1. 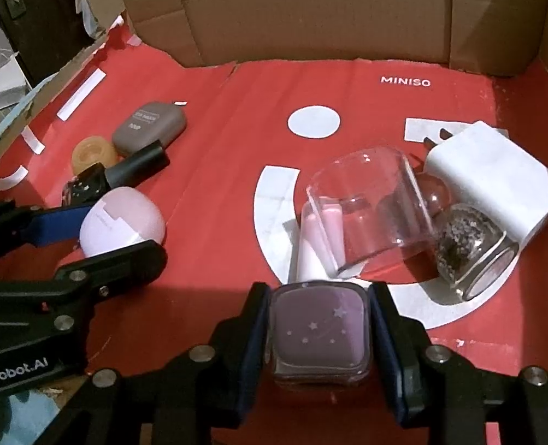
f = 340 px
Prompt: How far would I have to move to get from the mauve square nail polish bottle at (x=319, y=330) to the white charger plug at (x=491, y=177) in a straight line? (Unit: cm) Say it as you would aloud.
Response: Nine centimetres.

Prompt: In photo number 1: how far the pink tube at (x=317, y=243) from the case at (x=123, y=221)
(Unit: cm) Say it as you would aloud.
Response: Nine centimetres.

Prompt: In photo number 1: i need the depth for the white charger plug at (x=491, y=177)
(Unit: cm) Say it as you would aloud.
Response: Twelve centimetres.

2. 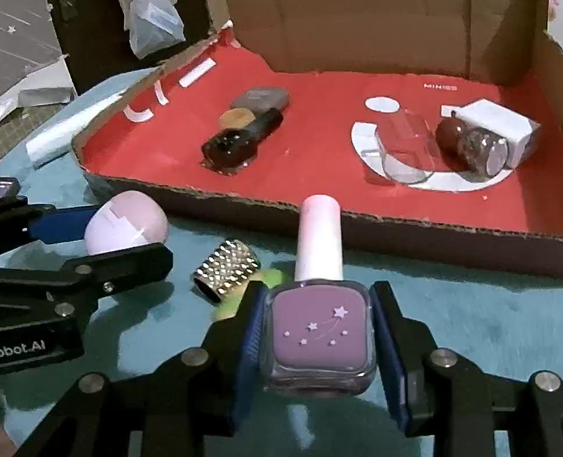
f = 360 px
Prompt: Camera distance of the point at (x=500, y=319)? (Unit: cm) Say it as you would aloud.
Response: Fifteen centimetres.

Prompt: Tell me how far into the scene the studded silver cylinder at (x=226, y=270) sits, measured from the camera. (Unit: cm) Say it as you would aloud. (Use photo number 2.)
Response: Eighteen centimetres.

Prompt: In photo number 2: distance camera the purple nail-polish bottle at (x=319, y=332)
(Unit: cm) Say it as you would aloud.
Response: Ten centimetres.

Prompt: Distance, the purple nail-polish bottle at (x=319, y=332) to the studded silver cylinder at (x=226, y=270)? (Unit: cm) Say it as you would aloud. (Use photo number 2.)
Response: Nine centimetres.

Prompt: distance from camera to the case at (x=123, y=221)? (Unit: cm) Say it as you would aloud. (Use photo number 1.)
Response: Fifteen centimetres.

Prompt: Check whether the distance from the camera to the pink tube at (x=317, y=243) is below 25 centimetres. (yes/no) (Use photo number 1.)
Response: Yes.

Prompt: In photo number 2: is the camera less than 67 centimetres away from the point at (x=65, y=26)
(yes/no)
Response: No.

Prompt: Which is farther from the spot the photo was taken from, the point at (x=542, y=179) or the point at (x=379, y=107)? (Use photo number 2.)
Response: The point at (x=379, y=107).

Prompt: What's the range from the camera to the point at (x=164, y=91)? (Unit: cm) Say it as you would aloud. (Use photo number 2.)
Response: Thirty-two centimetres.

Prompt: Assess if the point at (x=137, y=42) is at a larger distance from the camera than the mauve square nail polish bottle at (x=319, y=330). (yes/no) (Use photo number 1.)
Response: Yes.

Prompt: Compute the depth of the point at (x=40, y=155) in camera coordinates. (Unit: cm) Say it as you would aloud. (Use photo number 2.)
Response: Thirty-six centimetres.

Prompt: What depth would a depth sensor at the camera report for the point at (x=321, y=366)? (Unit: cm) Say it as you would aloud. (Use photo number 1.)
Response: Nine centimetres.

